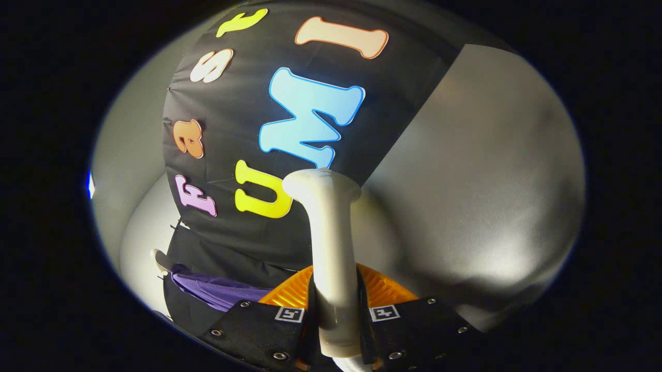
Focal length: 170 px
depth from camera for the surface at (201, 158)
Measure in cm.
60.9 centimetres
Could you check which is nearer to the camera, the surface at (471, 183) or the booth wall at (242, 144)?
The surface at (471, 183)
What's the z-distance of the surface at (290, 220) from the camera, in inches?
31.6 inches
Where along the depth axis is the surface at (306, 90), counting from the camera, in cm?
41.9 centimetres
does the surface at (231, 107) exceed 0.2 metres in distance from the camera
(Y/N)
Y
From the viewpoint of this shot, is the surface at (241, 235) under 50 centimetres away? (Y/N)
N
